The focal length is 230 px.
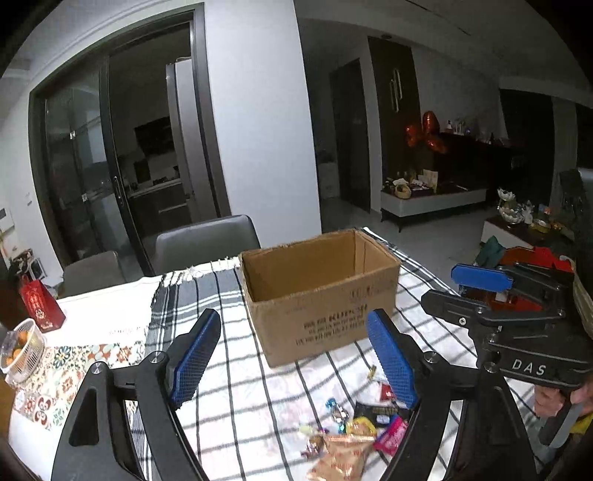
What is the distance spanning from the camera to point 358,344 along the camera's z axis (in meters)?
0.375

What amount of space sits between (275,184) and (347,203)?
219.4 cm

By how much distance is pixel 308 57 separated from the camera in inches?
102.56

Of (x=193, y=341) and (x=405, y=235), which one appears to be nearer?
(x=193, y=341)

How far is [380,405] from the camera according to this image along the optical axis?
25.4 cm

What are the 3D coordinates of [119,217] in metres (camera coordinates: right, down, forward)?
(-1.259, -0.246, 1.285)

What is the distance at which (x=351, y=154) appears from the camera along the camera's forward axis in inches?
116.68

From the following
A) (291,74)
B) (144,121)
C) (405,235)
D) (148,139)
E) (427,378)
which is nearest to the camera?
(427,378)

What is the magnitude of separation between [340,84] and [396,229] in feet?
7.259

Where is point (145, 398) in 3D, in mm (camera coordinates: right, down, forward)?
(-51, 50, 53)

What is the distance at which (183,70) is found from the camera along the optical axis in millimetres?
1028

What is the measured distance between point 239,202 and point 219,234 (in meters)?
0.720

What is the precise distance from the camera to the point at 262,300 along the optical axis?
0.455 m

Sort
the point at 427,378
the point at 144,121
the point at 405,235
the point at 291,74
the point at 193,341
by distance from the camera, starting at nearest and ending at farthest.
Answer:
the point at 427,378 → the point at 193,341 → the point at 291,74 → the point at 405,235 → the point at 144,121

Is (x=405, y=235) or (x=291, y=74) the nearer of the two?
(x=291, y=74)

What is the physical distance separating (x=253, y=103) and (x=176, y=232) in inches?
37.08

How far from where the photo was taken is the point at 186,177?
1.461 meters

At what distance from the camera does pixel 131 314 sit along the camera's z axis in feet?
1.639

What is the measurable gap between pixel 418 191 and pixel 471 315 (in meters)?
2.542

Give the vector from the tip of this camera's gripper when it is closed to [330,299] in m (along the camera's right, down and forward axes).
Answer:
(0.050, 0.031, 0.174)

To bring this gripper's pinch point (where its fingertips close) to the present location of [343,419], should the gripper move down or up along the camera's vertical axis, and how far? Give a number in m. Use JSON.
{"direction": "down", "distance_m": 0.193}

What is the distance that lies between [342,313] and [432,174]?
2658 mm

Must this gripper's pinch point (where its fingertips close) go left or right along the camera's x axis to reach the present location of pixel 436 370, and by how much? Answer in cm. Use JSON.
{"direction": "right", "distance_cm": 5.4}

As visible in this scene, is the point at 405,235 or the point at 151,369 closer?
the point at 151,369

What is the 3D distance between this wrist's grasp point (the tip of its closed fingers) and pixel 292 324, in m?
0.190

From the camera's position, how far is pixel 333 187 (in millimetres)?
3604

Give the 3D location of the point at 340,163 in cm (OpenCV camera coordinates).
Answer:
(73.5, -139.6, 335.8)
